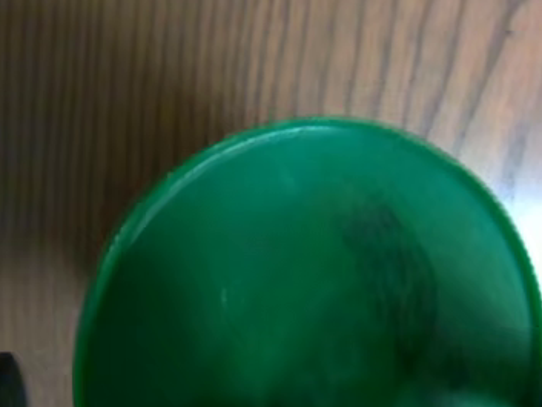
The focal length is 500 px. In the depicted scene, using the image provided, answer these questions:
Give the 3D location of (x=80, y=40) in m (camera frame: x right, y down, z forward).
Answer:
(-0.054, -0.046, 0.138)

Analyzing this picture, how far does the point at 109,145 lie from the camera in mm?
144

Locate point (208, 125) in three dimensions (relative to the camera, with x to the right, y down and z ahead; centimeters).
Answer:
(-1.9, -2.3, 14.6)

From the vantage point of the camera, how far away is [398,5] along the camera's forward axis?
14.7 cm

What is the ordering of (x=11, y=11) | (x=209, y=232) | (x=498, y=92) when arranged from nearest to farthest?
(x=209, y=232) < (x=11, y=11) < (x=498, y=92)

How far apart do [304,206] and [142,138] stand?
0.081 metres

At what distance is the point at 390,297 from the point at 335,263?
0.010 metres

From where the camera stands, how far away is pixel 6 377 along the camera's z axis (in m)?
0.080

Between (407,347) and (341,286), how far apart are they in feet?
0.048

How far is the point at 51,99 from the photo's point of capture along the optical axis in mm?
139

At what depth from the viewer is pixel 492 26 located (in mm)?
152

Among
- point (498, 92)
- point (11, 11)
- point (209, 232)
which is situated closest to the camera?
point (209, 232)

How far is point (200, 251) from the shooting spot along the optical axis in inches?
3.00

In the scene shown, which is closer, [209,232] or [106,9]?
[209,232]

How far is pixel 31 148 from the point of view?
141 mm

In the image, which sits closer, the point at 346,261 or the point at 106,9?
the point at 346,261

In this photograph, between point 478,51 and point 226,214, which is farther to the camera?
point 478,51

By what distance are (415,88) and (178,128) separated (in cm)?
7.2

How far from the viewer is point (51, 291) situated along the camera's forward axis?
15.0cm

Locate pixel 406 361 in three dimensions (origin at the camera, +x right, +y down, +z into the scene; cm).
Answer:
(2.1, 2.5, 8.1)

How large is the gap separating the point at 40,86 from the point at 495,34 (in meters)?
0.134

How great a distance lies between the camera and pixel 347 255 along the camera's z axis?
0.262ft

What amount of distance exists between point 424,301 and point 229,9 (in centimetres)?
10.0
